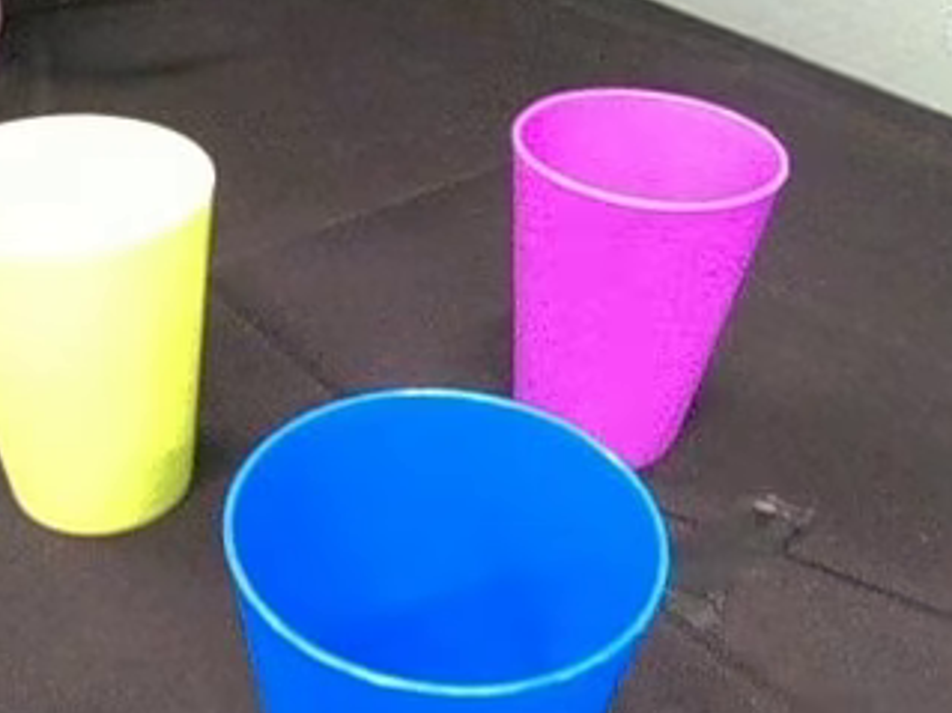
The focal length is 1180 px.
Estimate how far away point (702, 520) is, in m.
0.294
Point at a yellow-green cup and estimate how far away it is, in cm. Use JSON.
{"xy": [73, 389], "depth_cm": 24.5}
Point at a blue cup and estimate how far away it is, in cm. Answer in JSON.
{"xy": [449, 562], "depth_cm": 21.3}
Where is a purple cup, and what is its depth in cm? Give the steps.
Location: (610, 350)
Endpoints: (518, 219), (730, 307)
Size in the image = sqrt((730 - 518)**2 + (307 - 219)**2) = 230 px
Physical size ~ 5.5 cm
Distance from the camera = focal length * physical size / size in the image = 1180 * 5.5 / 230 = 28.2 cm
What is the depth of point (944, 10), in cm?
74.8
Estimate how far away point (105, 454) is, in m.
0.262
